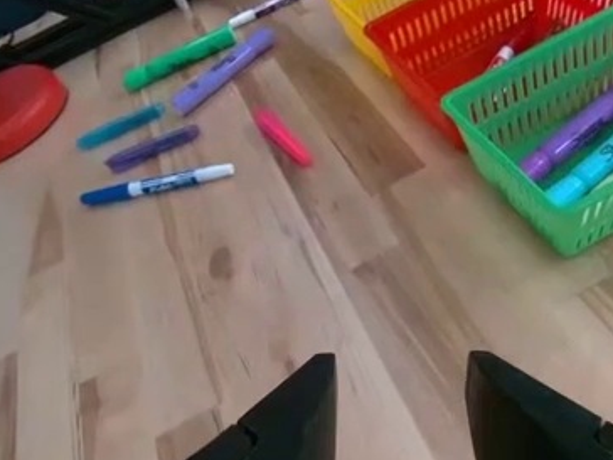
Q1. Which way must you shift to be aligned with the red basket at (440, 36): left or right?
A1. Right

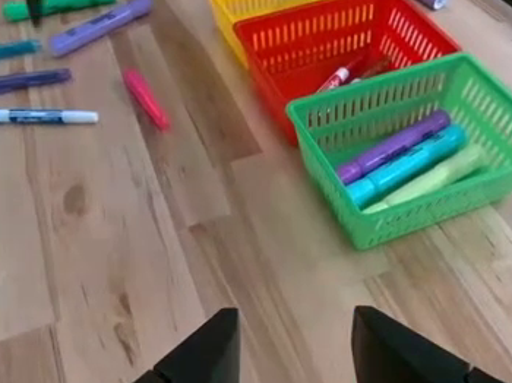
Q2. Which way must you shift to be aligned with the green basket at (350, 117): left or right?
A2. Right

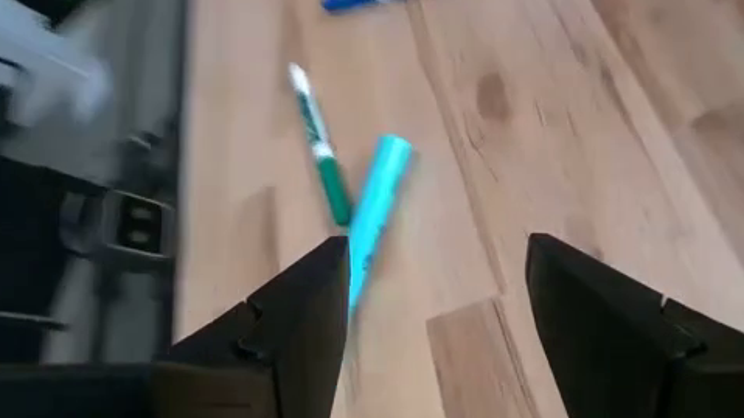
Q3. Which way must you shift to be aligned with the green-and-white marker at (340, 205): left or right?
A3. Left

